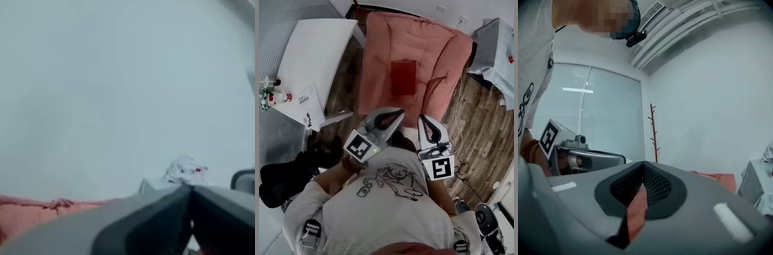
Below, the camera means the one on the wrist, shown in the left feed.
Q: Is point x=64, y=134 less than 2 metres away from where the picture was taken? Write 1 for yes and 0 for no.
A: 1
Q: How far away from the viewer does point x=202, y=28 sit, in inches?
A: The depth is 54.0 inches.
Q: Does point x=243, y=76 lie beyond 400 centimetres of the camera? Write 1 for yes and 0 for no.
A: 0
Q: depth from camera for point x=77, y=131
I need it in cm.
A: Maybe 116.0 centimetres.
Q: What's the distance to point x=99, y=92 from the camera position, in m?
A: Roughly 1.171 metres from the viewpoint.
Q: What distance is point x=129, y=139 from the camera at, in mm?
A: About 1280 millimetres.
